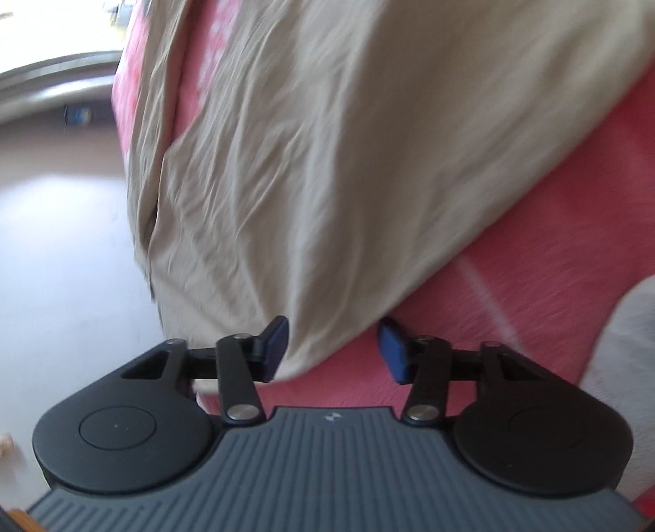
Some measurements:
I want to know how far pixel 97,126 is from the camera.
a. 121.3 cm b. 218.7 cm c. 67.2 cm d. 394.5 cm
a
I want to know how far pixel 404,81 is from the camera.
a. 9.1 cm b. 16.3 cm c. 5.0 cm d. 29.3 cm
a
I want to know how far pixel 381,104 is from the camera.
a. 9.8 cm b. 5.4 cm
a
